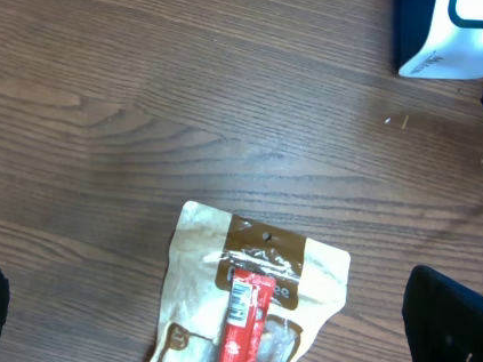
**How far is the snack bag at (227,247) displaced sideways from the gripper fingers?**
Right: 23 millimeters

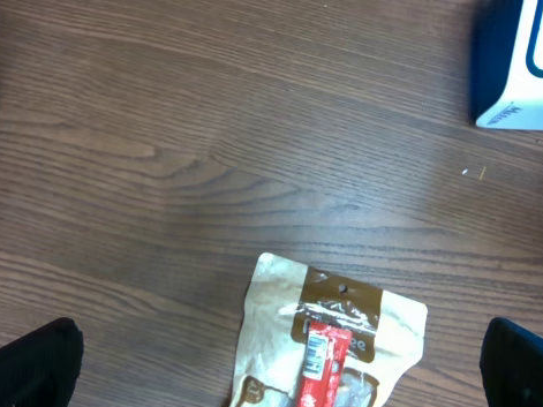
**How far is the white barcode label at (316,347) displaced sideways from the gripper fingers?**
Right: 33 millimeters

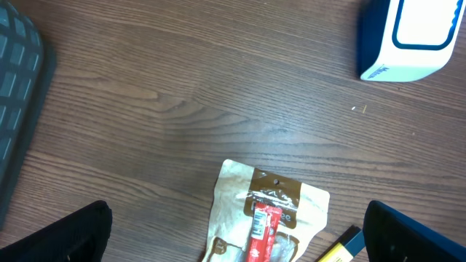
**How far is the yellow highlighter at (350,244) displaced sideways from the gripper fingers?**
Right: 157 millimeters

